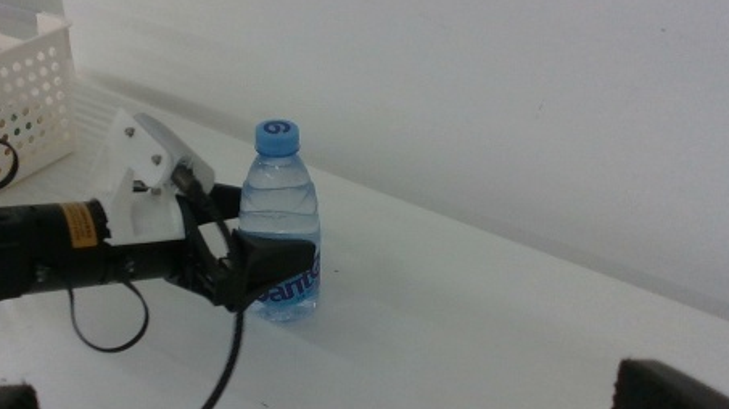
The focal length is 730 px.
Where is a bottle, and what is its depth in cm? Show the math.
Location: (279, 192)
Edge pixels: (240, 220), (317, 220)
Size in pixels = 317 - 240 = 77 px
Real size ~ 5.9 cm
Depth = focal length * real size / size in pixels = 730 * 5.9 / 77 = 55.9 cm
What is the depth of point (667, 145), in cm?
61.4
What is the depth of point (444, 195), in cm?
77.1
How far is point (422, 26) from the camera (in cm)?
69.5
